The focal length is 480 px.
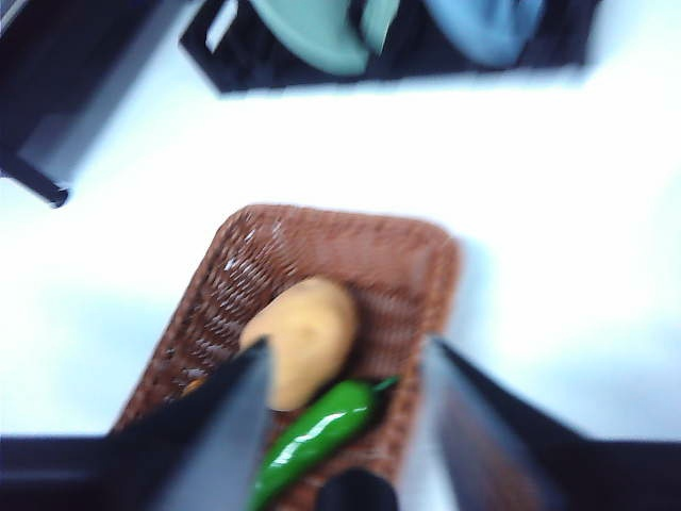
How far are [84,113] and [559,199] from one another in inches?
26.03

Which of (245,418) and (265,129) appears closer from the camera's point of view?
(245,418)

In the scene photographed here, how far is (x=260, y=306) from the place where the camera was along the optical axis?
0.395 m

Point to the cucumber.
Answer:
[320,435]

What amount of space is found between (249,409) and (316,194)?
1.253ft

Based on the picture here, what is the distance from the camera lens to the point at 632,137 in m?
0.373

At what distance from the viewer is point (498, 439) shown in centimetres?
7.0

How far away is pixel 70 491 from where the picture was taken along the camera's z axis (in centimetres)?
5.4

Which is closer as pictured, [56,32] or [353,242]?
[353,242]

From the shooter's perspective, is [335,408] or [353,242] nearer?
[335,408]

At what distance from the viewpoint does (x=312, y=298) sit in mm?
316

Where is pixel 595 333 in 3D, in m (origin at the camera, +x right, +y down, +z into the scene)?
(0.158, 0.051, 0.310)

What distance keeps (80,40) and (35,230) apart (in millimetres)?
271

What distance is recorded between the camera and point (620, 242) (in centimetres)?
33.5

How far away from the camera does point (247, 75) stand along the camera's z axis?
570 mm

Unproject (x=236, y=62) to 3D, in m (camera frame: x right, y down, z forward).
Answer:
(-0.133, -0.228, 0.572)

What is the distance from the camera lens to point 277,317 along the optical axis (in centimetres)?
30.6
